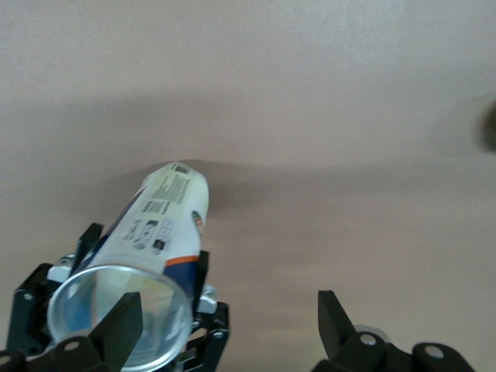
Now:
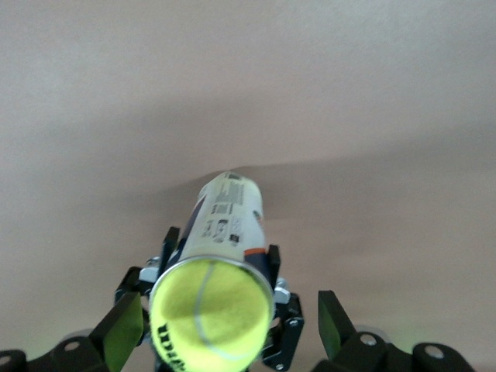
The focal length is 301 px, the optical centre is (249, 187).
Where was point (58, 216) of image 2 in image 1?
out of view
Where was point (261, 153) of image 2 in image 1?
[211, 150]
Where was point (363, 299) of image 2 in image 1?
[299, 310]
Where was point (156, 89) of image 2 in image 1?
[103, 65]
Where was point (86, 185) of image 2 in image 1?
[9, 161]
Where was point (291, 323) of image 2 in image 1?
[215, 335]
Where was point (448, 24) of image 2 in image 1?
[406, 48]
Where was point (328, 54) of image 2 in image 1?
[291, 58]
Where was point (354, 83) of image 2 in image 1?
[313, 91]
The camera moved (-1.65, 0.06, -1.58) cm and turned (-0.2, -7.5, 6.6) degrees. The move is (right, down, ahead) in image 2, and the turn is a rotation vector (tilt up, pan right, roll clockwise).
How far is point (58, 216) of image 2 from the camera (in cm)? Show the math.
Same point in image 1: out of view, so can't triangulate
Estimated depth ≈ 39.8 cm
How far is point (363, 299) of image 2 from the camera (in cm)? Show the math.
Same point in image 1: (299, 310)
Lens distortion: small
Without the rotation = (299, 310) rotated by (0.2, 7.5, -6.6) degrees = (355, 304)
Shift in x = 355 − 363 = -8 px, too small to triangulate
Estimated depth ≈ 42.7 cm
